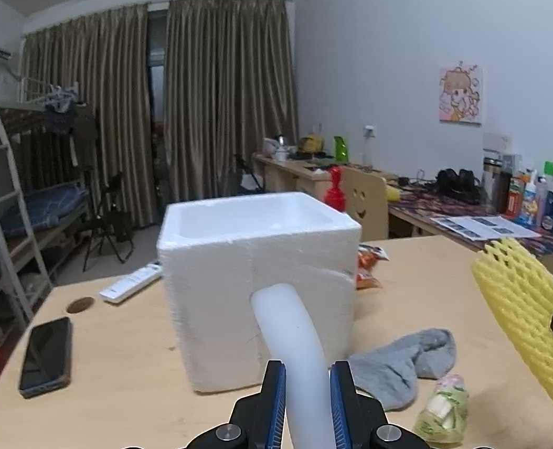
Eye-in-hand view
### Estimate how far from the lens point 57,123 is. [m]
about 2.182 meters

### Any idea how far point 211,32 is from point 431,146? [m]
about 2.828 meters

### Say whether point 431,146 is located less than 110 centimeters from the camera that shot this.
no

